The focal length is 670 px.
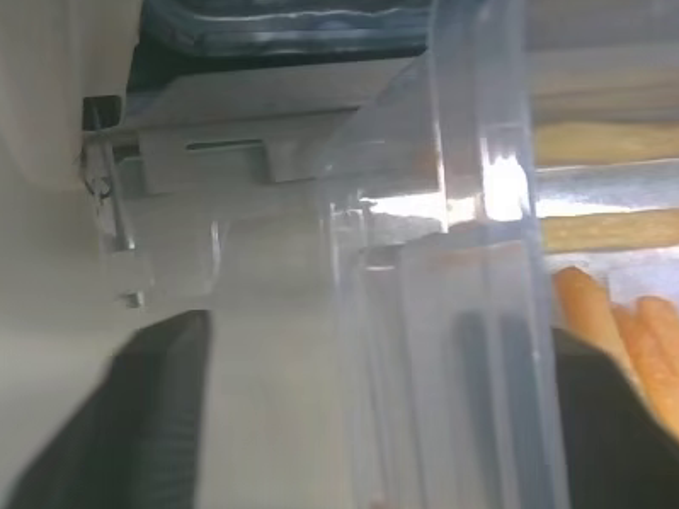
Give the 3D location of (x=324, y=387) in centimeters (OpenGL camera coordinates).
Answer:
(-0.3, -3.0, -14.9)

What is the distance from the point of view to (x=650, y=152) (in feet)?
0.56

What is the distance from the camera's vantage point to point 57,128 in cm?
11.0

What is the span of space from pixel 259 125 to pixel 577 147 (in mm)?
78

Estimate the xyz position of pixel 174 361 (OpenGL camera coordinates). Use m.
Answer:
(-0.020, -0.013, -0.082)

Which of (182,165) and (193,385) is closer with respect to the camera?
(193,385)

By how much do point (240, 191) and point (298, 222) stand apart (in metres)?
0.01

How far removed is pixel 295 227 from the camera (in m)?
0.15

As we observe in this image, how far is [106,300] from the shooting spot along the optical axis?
13.3cm

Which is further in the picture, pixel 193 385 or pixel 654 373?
pixel 654 373

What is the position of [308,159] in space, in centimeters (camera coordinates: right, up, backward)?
(-0.7, 2.0, -14.4)

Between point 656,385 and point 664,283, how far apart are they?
0.03 m

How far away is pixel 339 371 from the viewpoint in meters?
0.15

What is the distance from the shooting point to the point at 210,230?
13.9 centimetres

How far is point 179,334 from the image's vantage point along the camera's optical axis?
0.09 meters

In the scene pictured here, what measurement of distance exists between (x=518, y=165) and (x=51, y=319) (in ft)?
0.32

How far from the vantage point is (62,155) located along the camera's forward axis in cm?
12.0

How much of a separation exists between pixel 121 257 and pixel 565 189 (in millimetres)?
105

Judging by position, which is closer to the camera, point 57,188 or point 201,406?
point 201,406

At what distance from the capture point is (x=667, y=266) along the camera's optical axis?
16.9 centimetres
